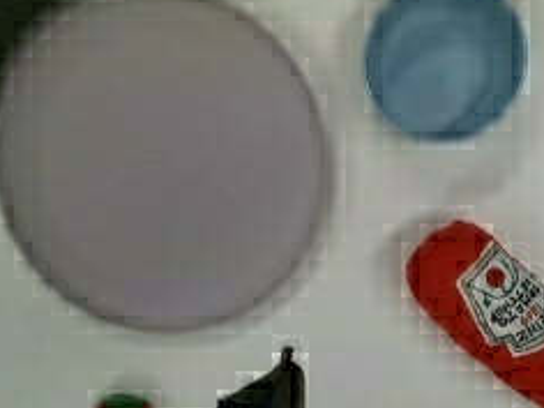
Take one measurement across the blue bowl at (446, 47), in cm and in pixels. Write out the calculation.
Actual span ≈ 10.9 cm
Edges: (365, 62), (526, 62)
Apparent span = 526 - 365 = 161 px
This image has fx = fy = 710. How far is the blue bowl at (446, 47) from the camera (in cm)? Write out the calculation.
Depth = focal length * actual span / apparent span = 710 * 10.9 / 161 = 48.1 cm
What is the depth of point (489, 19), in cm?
46.9
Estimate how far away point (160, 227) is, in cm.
46.2
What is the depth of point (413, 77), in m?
0.47
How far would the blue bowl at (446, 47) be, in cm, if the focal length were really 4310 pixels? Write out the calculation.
Depth = focal length * actual span / apparent span = 4310 * 10.9 / 161 = 291.8 cm
